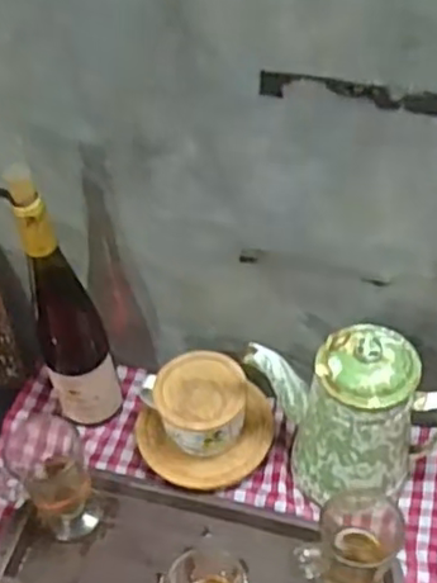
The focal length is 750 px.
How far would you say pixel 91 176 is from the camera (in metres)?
0.72

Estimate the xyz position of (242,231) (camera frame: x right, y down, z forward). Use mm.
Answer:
(23, -55, 723)

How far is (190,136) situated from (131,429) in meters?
0.37

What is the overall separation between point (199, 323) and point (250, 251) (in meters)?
0.13

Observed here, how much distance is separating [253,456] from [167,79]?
404 millimetres

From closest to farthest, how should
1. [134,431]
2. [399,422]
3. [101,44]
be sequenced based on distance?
[101,44], [399,422], [134,431]

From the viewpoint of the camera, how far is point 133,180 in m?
0.71

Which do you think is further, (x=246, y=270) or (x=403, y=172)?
(x=246, y=270)

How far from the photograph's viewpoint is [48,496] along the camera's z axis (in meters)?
0.74

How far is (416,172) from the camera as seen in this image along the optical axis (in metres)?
0.62

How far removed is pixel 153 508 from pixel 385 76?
494 mm

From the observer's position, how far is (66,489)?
741 mm

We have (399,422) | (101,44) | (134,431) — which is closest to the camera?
(101,44)

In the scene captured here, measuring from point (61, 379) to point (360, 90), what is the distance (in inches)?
17.36

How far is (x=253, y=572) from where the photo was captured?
751mm

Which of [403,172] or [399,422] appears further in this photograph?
[399,422]

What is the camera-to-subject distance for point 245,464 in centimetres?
80.4

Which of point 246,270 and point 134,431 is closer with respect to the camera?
point 246,270

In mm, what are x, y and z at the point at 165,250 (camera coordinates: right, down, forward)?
(-53, -39, 768)

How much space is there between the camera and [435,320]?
2.383 ft

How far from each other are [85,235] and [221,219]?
15.4 centimetres

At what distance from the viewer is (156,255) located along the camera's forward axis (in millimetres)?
775

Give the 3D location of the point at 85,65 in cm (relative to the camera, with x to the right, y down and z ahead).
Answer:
(-10.6, -17.8, 63.2)
